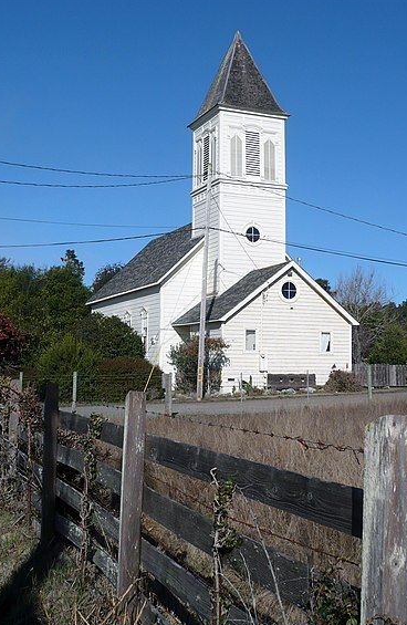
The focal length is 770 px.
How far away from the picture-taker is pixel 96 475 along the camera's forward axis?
586 centimetres

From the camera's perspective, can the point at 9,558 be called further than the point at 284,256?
No

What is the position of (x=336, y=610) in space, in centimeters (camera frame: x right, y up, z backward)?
(52, -116, -302)

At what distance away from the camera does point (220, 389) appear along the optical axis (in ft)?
116

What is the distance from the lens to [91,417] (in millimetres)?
6355

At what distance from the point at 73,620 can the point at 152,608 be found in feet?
1.53

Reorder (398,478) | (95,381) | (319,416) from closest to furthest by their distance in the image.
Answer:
(398,478)
(319,416)
(95,381)

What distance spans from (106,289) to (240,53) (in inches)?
653

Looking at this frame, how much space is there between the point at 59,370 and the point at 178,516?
2726cm

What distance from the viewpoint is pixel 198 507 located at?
754cm

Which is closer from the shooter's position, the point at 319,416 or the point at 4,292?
the point at 319,416

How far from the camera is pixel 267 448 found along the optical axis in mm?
10315

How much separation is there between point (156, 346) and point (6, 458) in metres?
30.6

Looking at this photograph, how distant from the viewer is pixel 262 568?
3.52 m

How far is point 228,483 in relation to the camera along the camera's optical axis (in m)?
3.78

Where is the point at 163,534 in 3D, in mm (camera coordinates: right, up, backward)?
(-357, -1967, -6838)

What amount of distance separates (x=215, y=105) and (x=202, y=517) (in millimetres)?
36928

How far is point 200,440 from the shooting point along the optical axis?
1162cm

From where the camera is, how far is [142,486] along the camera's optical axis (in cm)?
493

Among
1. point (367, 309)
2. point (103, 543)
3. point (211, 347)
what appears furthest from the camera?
point (367, 309)

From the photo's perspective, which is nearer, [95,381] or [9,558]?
[9,558]

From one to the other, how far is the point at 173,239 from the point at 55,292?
15.5m

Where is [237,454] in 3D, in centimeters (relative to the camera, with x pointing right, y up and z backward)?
(43, -182, -993)
